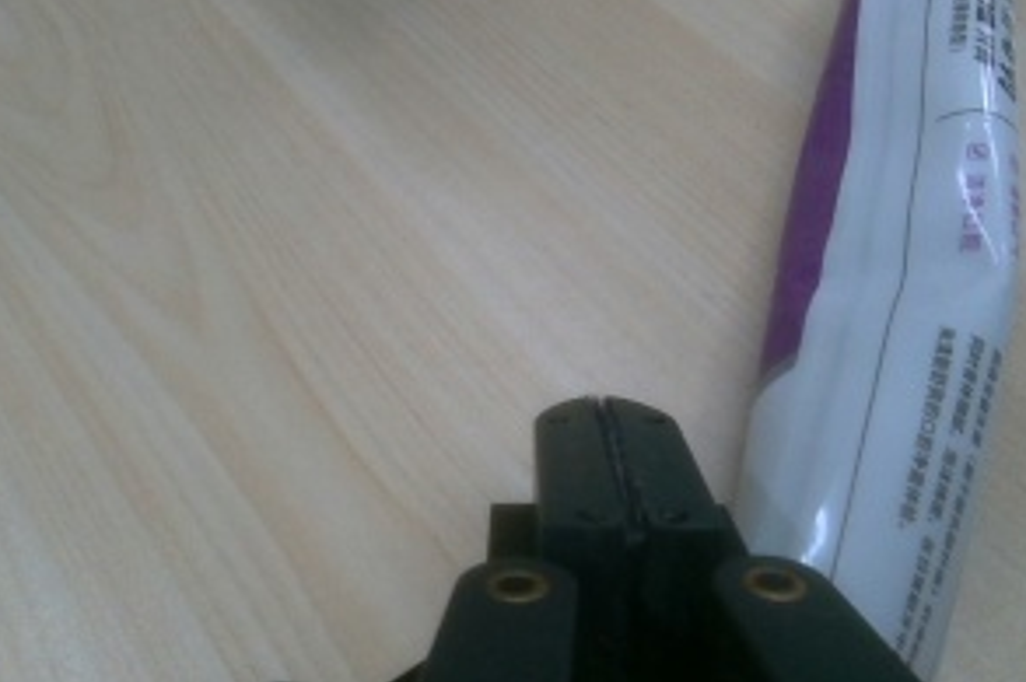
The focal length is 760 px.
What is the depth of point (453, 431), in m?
0.140
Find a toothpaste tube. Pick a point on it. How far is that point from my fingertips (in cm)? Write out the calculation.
Where the fingertips would meet: at (587, 453), depth: about 11.2 cm
Toothpaste tube: at (891, 313), depth: about 11.2 cm
Ahead = object depth - fingertip depth = 11.2 - 11.2 = 0.0 cm
Right of the fingertips: about 4.5 cm
Down from the fingertips: about -2.1 cm
Straight-line distance = sqrt(ahead^2 + right^2 + down^2) = sqrt(0.0^2 + 4.5^2 + (-2.1)^2) = 5.0 cm
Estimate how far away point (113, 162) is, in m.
0.175
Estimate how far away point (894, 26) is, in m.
0.138
